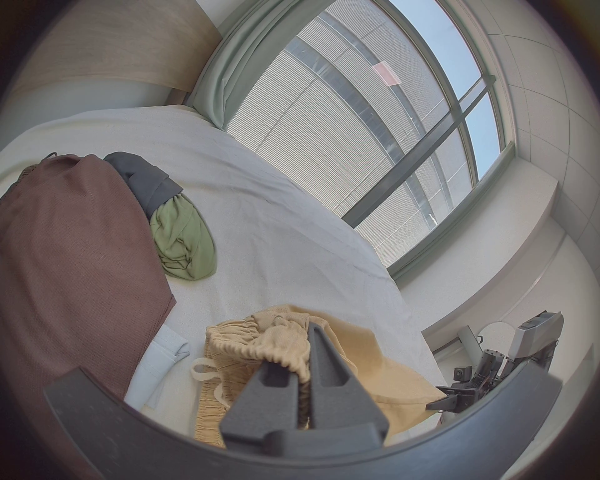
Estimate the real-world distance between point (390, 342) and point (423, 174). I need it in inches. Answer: 60.7 inches or so.
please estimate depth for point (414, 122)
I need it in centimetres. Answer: That's 103.0 centimetres.
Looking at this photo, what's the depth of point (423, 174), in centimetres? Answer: Depth: 125.0 centimetres.
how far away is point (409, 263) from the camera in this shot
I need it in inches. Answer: Approximately 69.8 inches.
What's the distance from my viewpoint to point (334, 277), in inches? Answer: Depth: 20.2 inches.
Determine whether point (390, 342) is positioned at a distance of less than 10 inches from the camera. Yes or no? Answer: No
